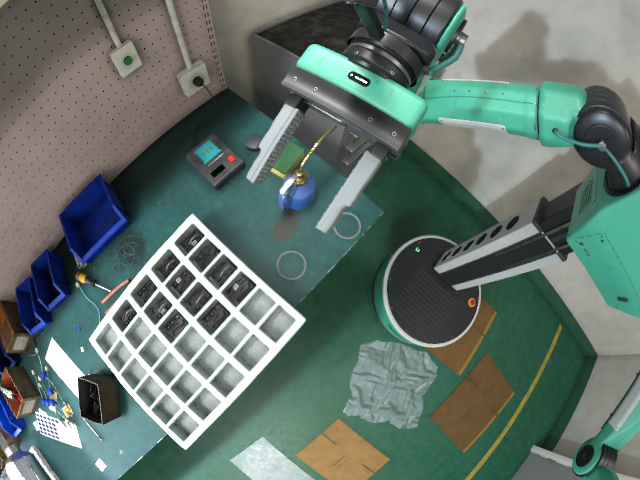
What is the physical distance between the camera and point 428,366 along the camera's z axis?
4.633 feet

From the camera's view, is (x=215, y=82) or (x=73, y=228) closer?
(x=73, y=228)

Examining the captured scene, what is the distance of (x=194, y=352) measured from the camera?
0.55m

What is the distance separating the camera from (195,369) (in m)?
0.51

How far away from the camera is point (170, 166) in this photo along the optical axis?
0.71 m

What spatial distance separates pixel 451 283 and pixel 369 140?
1229mm

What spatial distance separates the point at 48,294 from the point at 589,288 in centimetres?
271.7

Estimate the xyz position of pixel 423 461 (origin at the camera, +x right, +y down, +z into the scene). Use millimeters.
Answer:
(643, 1376, 1229)

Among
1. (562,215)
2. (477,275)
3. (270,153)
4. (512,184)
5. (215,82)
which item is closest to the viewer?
(270,153)

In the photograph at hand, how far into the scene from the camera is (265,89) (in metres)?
0.98

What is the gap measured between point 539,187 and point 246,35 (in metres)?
1.57

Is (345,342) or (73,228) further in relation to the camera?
(345,342)

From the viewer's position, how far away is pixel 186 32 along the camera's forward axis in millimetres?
517

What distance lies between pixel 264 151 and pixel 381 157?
0.321 ft

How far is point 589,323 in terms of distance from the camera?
1.31 meters

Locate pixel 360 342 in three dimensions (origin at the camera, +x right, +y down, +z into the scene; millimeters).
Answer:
(223, 564, 1428)

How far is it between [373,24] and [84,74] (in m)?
0.66

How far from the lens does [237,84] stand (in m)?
0.93

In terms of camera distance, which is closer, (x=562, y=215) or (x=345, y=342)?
(x=562, y=215)

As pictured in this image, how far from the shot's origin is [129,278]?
0.60 metres

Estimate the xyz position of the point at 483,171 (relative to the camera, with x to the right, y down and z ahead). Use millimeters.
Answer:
(974, -408, 1402)

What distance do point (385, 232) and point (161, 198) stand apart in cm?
126.5

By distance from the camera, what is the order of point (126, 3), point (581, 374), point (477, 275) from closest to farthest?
point (126, 3) < point (477, 275) < point (581, 374)
